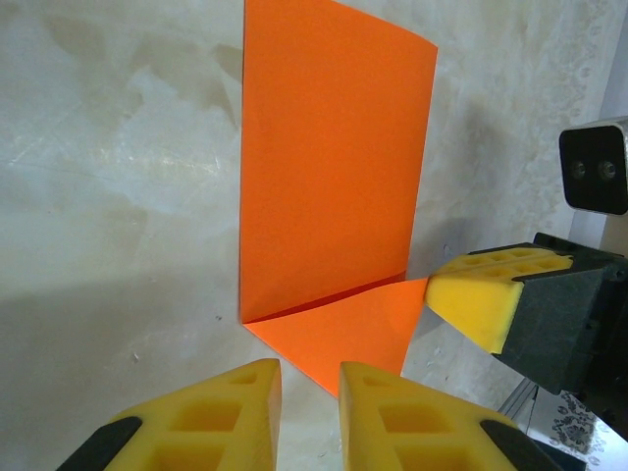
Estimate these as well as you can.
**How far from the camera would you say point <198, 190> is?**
10.1 centimetres

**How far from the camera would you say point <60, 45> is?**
7.3 centimetres

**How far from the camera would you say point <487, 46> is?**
21.2 centimetres

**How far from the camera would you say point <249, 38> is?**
10.2 centimetres

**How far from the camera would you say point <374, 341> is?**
18.0 centimetres

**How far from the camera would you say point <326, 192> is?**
13.8 centimetres

